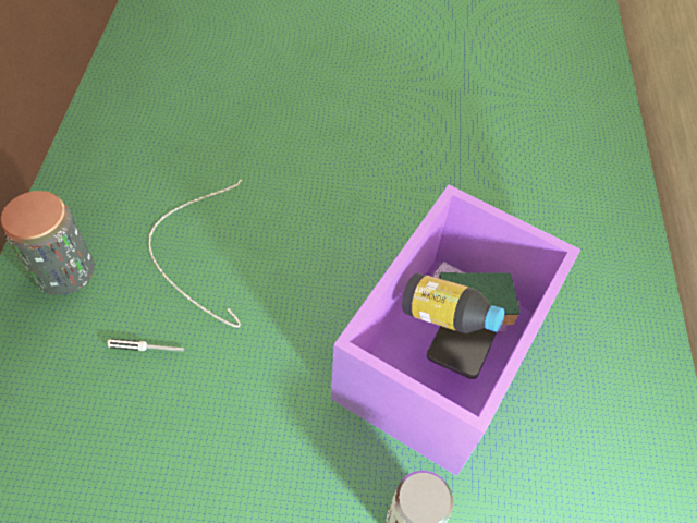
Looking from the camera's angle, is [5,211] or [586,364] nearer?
[5,211]

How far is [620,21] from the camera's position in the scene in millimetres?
1451

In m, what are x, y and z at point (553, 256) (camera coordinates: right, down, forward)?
(0.281, -0.007, 0.915)

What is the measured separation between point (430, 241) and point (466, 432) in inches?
11.64

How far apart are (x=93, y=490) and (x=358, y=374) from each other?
0.374m

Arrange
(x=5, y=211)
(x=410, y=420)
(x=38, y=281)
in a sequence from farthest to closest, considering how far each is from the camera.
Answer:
(x=38, y=281), (x=5, y=211), (x=410, y=420)

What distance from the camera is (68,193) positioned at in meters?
1.123

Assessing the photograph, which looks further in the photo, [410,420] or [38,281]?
[38,281]

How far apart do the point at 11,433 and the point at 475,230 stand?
0.692 metres

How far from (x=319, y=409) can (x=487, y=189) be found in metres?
0.496

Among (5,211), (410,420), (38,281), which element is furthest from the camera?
(38,281)

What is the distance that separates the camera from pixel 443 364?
0.878 metres

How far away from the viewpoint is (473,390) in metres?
0.956

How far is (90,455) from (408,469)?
42.0 centimetres

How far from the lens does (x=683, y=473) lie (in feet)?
2.974

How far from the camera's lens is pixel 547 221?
1.136 metres

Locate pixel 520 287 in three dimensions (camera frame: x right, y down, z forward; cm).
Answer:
(25.8, 3.8, 100.4)

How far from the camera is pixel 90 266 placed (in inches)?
40.15

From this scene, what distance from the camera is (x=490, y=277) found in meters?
0.941

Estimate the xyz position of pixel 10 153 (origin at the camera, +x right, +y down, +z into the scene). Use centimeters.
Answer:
(-52.6, -16.9, 104.9)

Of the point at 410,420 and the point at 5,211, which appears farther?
the point at 5,211

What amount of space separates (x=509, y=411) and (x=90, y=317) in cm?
62.4

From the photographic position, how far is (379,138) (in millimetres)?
1224
